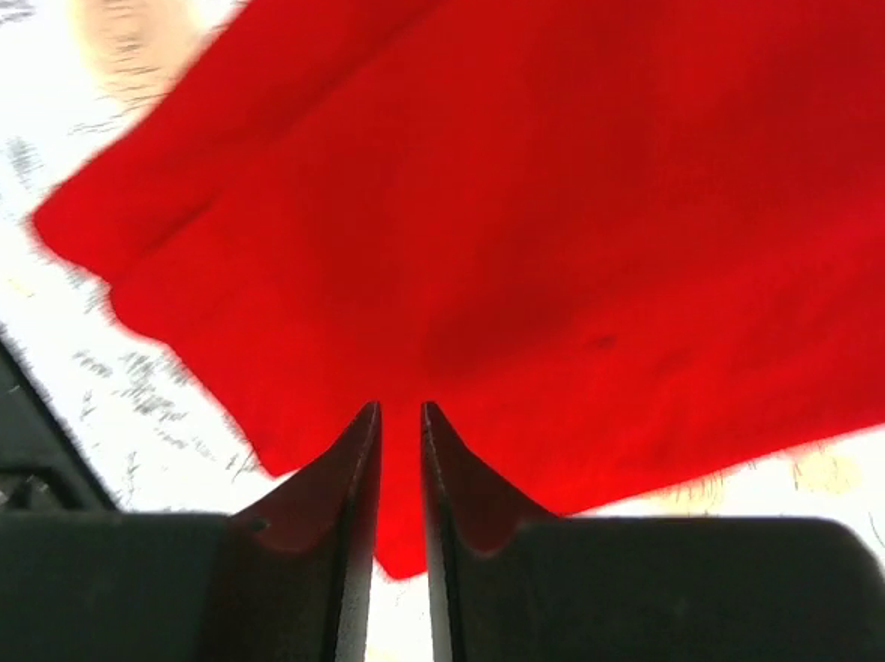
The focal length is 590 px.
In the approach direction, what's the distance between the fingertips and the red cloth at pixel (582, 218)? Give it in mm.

34 millimeters

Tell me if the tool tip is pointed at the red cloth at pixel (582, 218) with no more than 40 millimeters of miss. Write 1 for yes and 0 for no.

0

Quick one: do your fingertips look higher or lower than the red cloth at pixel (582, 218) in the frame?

lower

